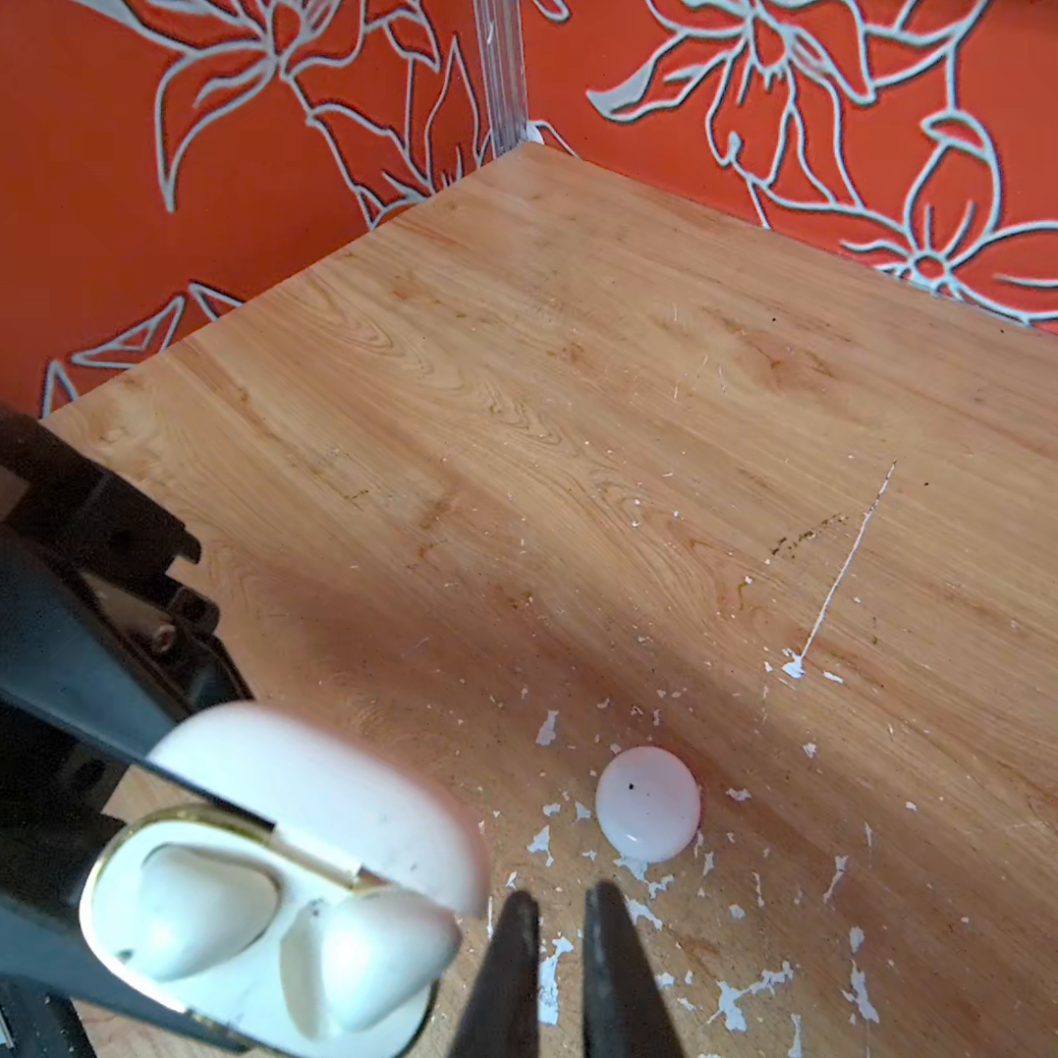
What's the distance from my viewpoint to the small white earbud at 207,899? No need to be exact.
Roughly 4 in from the viewpoint.
